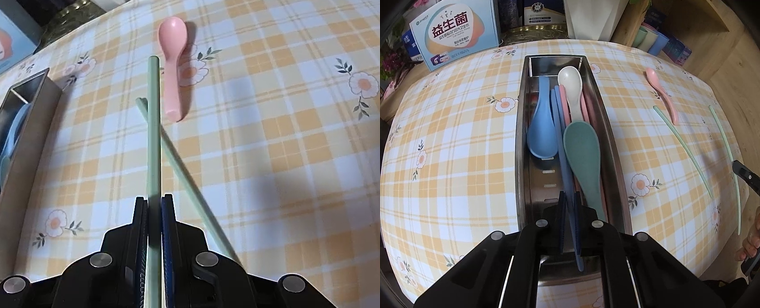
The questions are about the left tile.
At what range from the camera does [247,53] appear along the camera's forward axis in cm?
26.8

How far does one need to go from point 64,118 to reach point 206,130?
0.192 metres

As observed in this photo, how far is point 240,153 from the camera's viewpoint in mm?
219

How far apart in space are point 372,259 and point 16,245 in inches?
12.83

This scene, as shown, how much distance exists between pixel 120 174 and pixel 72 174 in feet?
0.203

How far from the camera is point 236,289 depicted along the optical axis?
0.218 ft

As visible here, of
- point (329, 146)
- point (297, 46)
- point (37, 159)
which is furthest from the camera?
point (37, 159)

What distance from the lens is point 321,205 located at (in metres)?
0.177

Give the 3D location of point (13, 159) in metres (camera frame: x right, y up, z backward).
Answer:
(-0.192, -0.008, -0.258)

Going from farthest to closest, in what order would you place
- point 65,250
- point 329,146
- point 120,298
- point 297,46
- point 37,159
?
point 37,159, point 297,46, point 65,250, point 329,146, point 120,298

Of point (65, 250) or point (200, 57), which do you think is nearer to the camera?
point (65, 250)

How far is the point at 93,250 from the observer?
218 millimetres

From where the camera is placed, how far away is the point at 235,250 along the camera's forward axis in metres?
0.184

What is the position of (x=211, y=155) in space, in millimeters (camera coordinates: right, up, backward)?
(18, -1, -227)

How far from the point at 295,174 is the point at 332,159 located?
3.2cm

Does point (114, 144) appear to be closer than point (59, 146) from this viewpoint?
Yes

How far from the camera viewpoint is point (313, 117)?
0.692 feet

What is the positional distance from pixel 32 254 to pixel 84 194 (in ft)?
0.287

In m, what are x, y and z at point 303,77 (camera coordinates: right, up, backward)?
(0.106, 0.068, -0.231)

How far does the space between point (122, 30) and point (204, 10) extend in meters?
0.127

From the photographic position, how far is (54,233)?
24.0cm

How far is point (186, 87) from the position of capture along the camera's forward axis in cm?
27.3
